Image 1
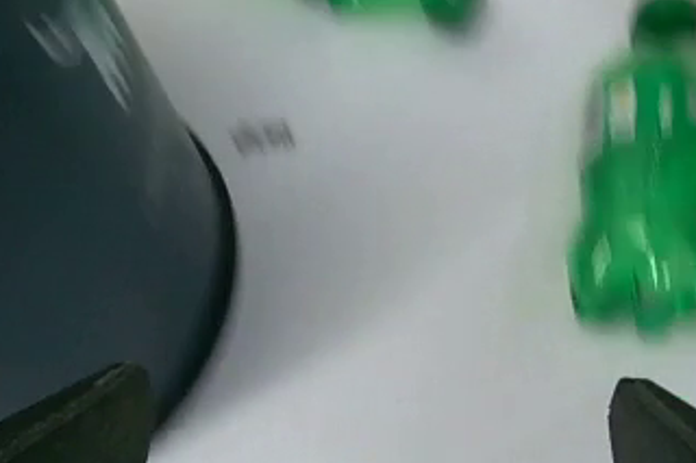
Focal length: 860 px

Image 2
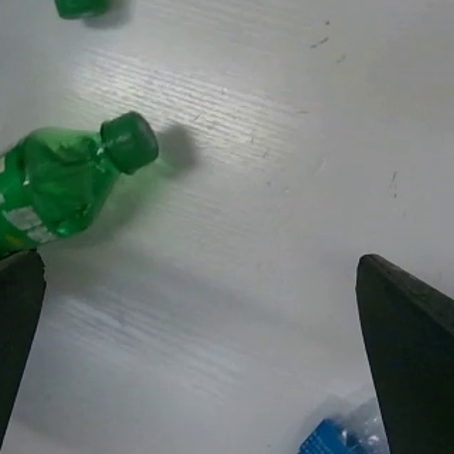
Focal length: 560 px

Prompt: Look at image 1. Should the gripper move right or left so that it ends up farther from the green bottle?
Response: left

